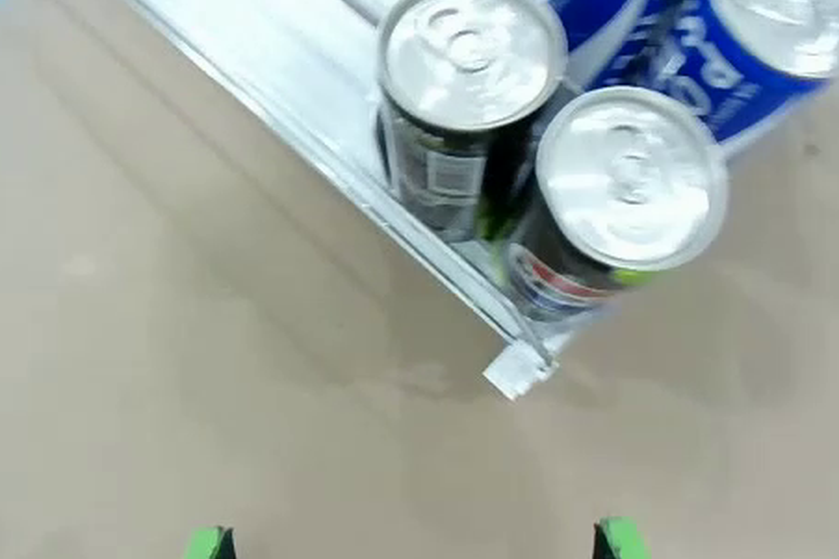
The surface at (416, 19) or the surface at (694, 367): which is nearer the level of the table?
The surface at (694, 367)

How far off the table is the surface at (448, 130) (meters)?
Approximately 0.123 m

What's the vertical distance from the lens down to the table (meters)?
Approximately 0.291 m

